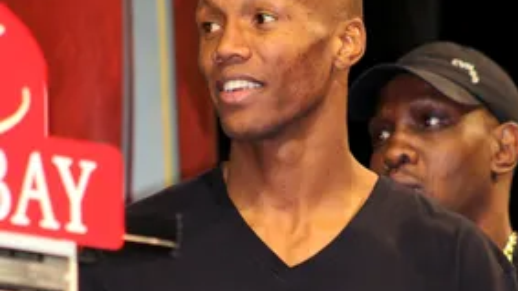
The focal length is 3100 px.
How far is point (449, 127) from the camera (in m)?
4.119
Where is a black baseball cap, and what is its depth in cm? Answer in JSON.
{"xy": [445, 79], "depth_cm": 410.0}
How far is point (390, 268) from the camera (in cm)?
317.9
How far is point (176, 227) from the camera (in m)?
3.215
